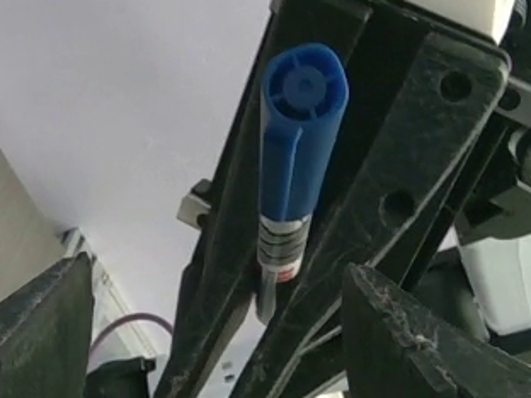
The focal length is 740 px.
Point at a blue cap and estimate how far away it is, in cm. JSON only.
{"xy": [303, 79], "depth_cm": 10.7}
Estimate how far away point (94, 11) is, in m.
0.756
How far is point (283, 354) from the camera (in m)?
0.173
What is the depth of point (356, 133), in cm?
19.6
